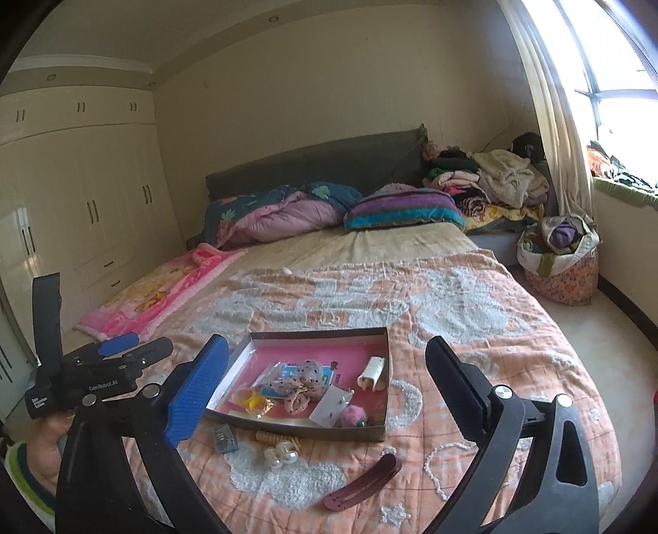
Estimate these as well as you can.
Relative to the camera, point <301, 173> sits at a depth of 212 centimetres.
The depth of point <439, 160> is 162 centimetres.
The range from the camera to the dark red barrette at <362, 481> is 22 centimetres.
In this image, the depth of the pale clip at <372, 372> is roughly 35 centimetres.
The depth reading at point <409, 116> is 189 centimetres.
